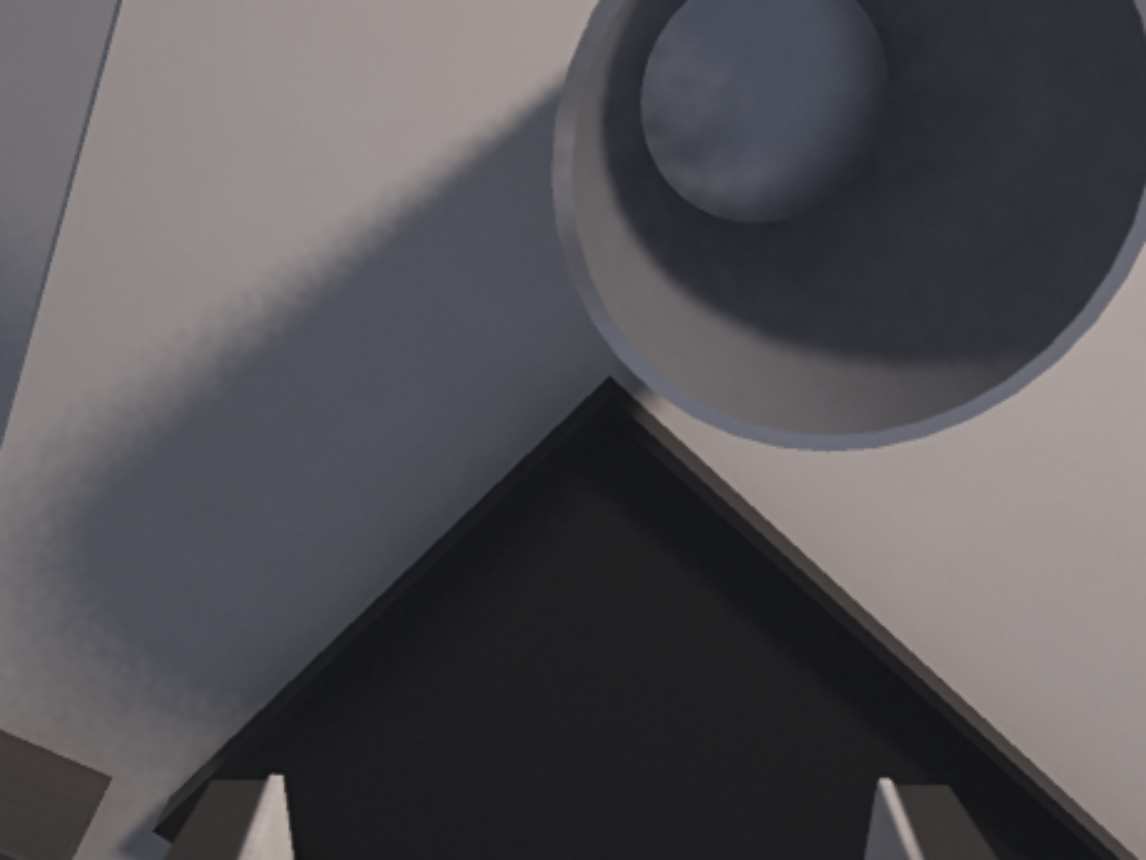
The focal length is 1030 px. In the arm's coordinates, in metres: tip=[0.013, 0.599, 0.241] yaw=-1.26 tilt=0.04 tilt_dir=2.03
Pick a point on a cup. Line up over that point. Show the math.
Cup: pixel (865, 138)
Going straight down, the gripper lands at: (593, 317)
Error right in the picture ≈ 0.065 m
Error up in the picture ≈ 0.048 m
Picture right, in the arm's axes = (cos(yaw), sin(yaw)) = (cos(-1.26), sin(-1.26)) = (0.306, -0.952)
Picture up, in the arm's axes = (-sin(yaw), cos(yaw)) = (0.952, 0.306)
Move = error right × picture right + error up × picture up = 0.065 × (0.306, -0.952) + 0.048 × (0.952, 0.306) = (0.066, -0.047) m
Target = tip + move = (0.013, 0.599) + (0.066, -0.047) = (0.079, 0.552) m
Distance to move = √(0.066² + (-0.047)²) = 0.081 m
Already lined up (within 0.02 m)? 0.081 ≥ 0.02, so no
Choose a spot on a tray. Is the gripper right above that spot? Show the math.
Tray: pixel (651, 771)
Going straight down, the gripper lands at: (593, 317)
Error right in the picture ≈ 0.022 m
Error up in the picture ≈ -0.149 m
Picture right, in the arm's axes = (cos(yaw), sin(yaw)) = (cos(-1.26), sin(-1.26)) = (0.306, -0.952)
Picture up, in the arm's axes = (-sin(yaw), cos(yaw)) = (0.952, 0.306)
Move = error right × picture right + error up × picture up = 0.022 × (0.306, -0.952) + (-0.149) × (0.952, 0.306) = (-0.135, -0.067) m
Target = tip + move = (0.013, 0.599) + (-0.135, -0.067) = (-0.122, 0.532) m
Distance to move = √((-0.135)² + (-0.067)²) = 0.151 m
Lined up (within 0.02 m)? 0.151 ≥ 0.02, so no
